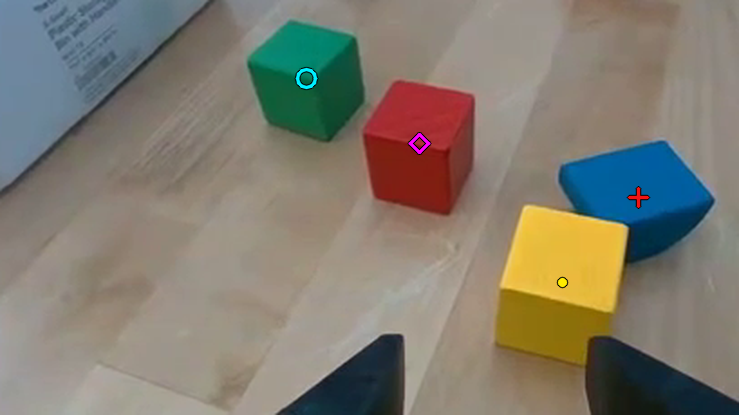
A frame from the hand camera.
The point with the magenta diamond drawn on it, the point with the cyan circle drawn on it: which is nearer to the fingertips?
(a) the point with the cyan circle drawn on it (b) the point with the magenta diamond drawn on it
(b)
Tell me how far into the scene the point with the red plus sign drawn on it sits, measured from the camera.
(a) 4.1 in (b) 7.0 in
(b)
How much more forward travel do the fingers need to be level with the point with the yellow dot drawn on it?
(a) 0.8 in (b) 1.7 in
(b)
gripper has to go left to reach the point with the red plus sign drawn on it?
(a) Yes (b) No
(b)
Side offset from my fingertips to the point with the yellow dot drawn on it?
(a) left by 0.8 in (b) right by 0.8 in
(b)
